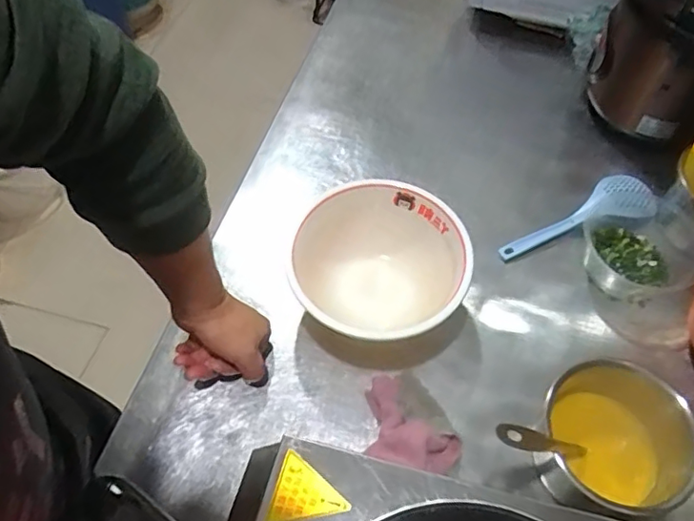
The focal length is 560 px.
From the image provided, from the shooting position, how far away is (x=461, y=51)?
94.6 centimetres

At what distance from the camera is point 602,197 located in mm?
720

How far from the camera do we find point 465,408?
1.950 feet

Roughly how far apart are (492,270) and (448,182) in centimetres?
14.9

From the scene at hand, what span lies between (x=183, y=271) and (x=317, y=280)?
17.5 centimetres

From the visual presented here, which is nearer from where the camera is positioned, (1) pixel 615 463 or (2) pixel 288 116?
(1) pixel 615 463

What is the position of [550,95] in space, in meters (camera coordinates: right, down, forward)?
(0.327, -0.265, 0.890)

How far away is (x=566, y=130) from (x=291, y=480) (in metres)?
0.642

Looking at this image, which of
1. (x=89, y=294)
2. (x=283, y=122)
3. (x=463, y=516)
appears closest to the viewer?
(x=463, y=516)

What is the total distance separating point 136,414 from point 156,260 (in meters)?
0.194

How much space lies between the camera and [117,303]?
151.9 cm

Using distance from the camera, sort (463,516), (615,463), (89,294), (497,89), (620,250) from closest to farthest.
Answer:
(463,516) → (615,463) → (620,250) → (497,89) → (89,294)

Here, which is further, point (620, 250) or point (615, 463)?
point (620, 250)

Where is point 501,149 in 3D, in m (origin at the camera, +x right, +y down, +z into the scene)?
(0.228, -0.163, 0.818)

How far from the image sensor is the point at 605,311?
2.217ft

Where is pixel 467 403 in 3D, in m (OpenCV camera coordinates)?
(0.129, 0.153, 0.598)

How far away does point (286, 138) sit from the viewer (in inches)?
31.97

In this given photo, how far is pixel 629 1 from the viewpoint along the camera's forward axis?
0.706 meters

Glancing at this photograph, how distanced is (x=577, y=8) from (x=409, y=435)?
767 mm

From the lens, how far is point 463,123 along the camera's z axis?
2.785 feet

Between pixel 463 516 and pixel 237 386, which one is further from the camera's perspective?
pixel 237 386

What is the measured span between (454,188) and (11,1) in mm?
575

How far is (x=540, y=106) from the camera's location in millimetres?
871
